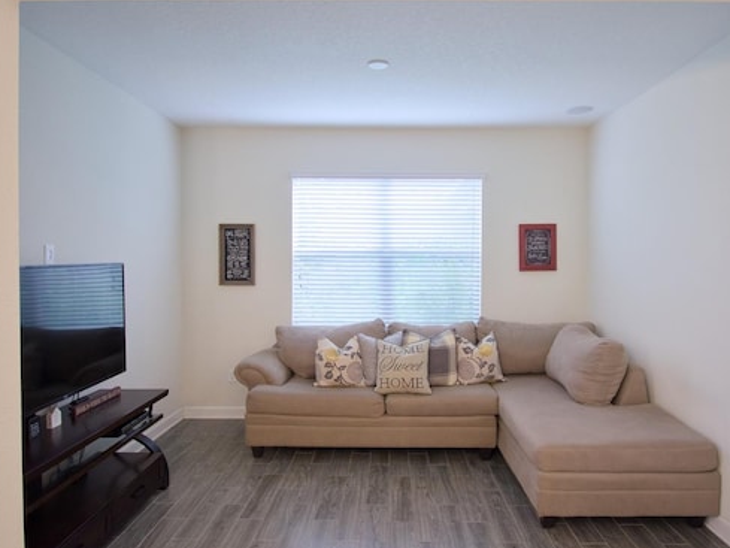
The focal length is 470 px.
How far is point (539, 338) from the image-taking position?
3897 mm

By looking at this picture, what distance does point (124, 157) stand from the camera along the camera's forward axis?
3.41 meters

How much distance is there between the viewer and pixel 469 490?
2962 mm

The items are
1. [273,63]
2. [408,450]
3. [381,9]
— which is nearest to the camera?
[381,9]

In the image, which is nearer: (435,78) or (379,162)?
(435,78)

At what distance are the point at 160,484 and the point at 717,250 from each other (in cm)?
354

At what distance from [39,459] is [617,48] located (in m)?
3.41

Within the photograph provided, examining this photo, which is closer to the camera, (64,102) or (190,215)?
(64,102)

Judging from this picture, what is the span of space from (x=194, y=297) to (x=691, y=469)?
394 cm

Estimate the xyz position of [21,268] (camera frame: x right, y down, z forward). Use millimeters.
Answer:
(-1538, -29, 2156)

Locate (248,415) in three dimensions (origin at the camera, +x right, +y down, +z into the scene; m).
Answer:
(-0.85, 1.05, 3.49)

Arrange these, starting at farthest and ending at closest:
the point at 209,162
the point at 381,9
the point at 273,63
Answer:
the point at 209,162 → the point at 273,63 → the point at 381,9

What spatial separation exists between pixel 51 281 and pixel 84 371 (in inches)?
20.9

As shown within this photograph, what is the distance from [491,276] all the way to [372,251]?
1.13m

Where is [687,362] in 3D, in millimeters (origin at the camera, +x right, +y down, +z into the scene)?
(1917, 522, 2692)

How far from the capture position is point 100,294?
275 cm

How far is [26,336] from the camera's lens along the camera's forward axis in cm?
215

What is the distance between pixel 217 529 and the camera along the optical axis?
8.48 ft

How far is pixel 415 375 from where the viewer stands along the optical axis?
3522mm

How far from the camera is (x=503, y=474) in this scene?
10.4 feet

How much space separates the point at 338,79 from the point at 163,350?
2.62 meters

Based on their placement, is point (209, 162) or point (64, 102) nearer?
point (64, 102)

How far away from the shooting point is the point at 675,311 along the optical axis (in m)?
2.83
